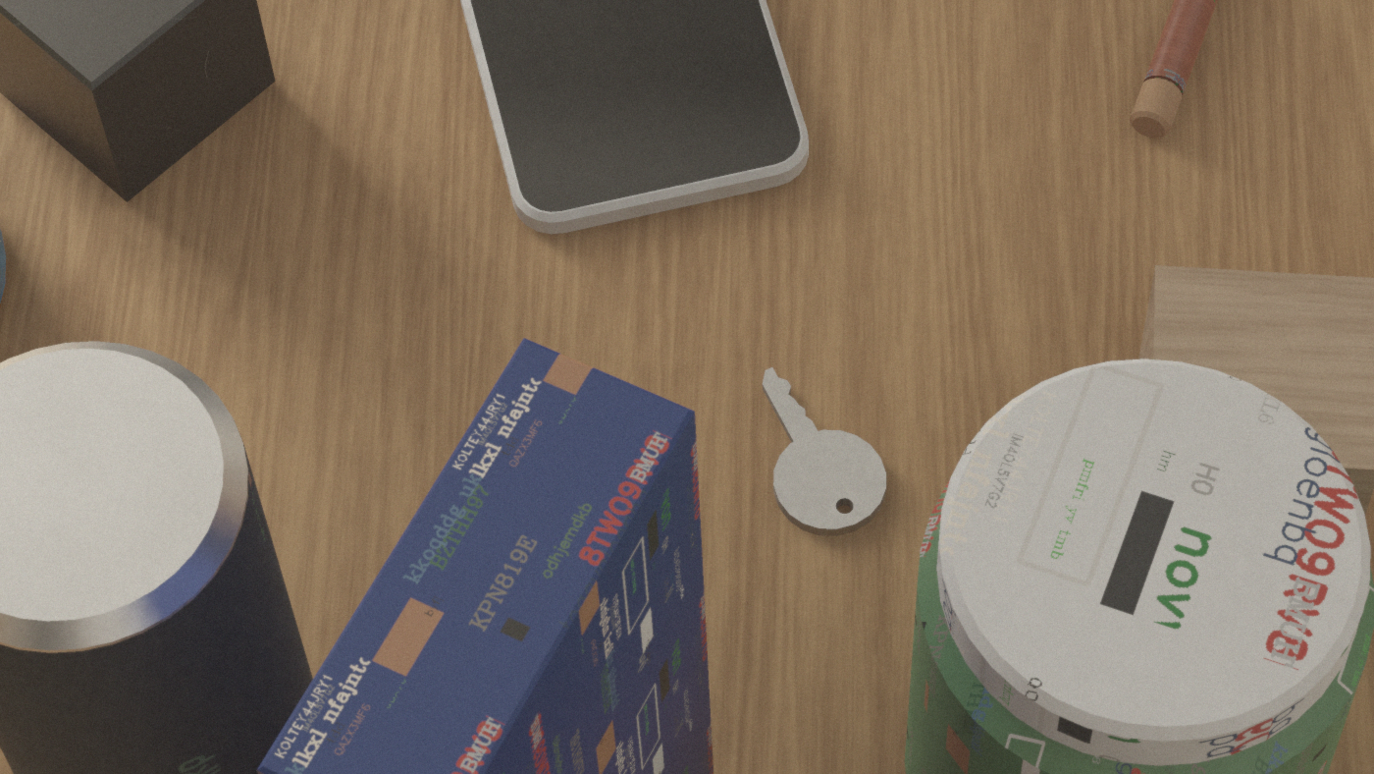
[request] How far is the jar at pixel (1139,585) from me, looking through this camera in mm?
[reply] 615 millimeters
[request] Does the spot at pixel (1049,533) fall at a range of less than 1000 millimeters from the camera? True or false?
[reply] true
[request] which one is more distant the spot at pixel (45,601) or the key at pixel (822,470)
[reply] the key at pixel (822,470)
